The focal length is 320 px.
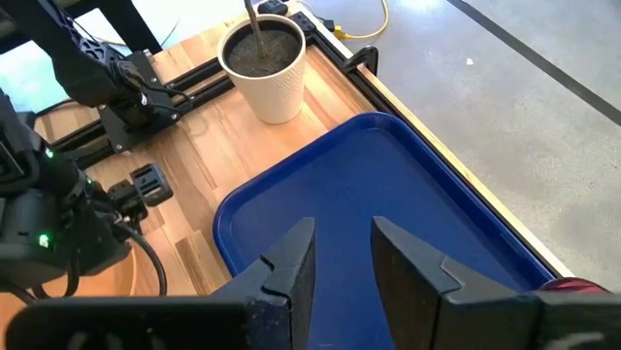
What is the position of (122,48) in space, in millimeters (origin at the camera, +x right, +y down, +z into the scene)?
(-509, -335, 817)

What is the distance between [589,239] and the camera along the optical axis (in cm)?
129.4

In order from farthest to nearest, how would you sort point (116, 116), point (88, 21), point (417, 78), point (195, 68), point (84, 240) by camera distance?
1. point (417, 78)
2. point (88, 21)
3. point (195, 68)
4. point (116, 116)
5. point (84, 240)

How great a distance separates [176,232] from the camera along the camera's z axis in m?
0.498

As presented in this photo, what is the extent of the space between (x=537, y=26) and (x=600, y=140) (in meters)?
0.787

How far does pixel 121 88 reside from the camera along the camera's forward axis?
18.60 inches

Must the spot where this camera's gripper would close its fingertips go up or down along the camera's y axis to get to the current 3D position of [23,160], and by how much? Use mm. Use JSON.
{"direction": "up", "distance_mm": 31}

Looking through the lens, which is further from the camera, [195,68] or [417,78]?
[417,78]

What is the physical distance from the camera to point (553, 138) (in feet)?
4.962

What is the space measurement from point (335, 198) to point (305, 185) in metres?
0.054

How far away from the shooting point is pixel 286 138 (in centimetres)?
55.7

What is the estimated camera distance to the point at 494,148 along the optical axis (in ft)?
4.959

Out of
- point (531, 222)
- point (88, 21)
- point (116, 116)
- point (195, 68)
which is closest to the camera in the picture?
point (116, 116)

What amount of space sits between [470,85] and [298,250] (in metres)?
1.880

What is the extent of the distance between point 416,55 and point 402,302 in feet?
6.396

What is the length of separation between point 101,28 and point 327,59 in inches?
23.65

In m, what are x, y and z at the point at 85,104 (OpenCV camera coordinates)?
(-0.343, -0.106, 0.463)

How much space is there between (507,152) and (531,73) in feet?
1.780

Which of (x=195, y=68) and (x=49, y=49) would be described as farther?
(x=195, y=68)

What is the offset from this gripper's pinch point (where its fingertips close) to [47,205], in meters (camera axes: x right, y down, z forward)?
(-0.241, 0.007, 0.157)

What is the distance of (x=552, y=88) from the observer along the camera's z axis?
1639mm

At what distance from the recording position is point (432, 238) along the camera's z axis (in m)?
0.462

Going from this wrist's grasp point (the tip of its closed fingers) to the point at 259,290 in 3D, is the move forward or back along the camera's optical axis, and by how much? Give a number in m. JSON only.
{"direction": "back", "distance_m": 0.050}

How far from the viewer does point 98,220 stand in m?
0.321

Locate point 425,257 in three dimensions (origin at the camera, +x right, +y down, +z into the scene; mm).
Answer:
(26, 19, 75)

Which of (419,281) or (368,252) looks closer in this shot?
(419,281)

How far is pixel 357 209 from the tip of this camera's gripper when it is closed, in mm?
386
